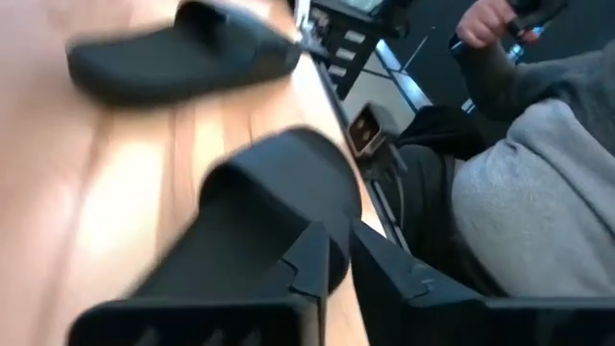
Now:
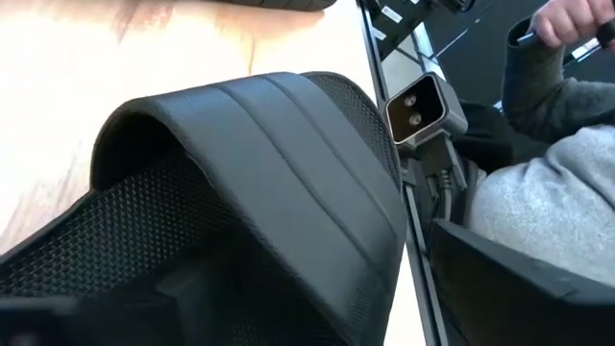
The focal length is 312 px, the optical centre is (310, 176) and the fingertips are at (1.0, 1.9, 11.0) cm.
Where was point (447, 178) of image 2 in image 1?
[393, 168]
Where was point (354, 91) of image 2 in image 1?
[316, 135]
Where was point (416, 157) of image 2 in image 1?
[374, 160]
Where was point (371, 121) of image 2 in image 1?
[330, 150]
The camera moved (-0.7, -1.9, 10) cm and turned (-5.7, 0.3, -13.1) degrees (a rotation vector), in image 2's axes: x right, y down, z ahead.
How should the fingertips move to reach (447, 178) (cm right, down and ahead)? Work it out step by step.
Same point in image 1: (393, 168)
Lens distortion: small
Without the rotation = (393, 168) rotated by (5.7, -0.3, 13.1) degrees = (395, 156)
Disparity in x = 395 - 447 = -52 px
Pixels from centre = 395 - 310 = 85 px
Depth = (focal length * move right - pixels from centre * move ahead) / disparity = (312 * (-0.7) - 85 * 10) / (-52) = (-218.4 - 850) / (-52) = -1068.4 / (-52) = 20.5 cm
Right of the camera = (x - centre x) * depth / focal length = (447 - 310) * 20.5 / 312 = 9.0 cm
Down from the camera = (y - centre y) * depth / focal length = (178 - 176) * 20.5 / 312 = 0.1 cm
Offset = (right, down, depth) - fingertips = (9.0, 0.1, 20.5) - (1.0, 1.9, 11.0) = (8.0, -1.8, 9.5) cm
Would the fingertips close on that exact spot? no
